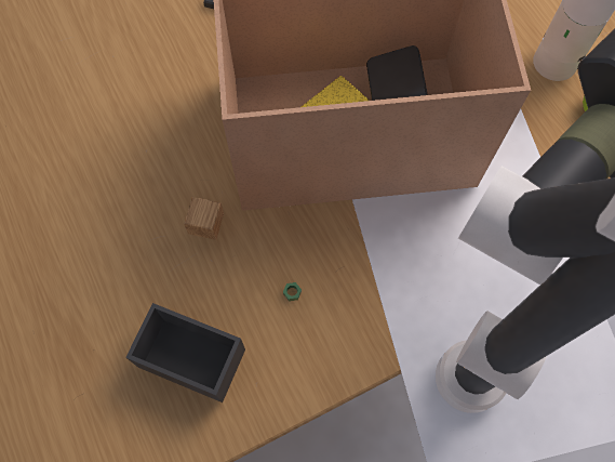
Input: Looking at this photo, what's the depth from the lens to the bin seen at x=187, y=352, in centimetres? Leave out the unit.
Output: 78
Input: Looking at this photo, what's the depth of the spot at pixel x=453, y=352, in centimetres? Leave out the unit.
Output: 75
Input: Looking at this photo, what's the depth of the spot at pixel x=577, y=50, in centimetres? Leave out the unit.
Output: 86
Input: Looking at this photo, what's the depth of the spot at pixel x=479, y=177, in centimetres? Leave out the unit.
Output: 84
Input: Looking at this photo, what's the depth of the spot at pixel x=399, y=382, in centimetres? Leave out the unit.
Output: 145
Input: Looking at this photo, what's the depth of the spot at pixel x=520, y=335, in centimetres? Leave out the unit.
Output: 53
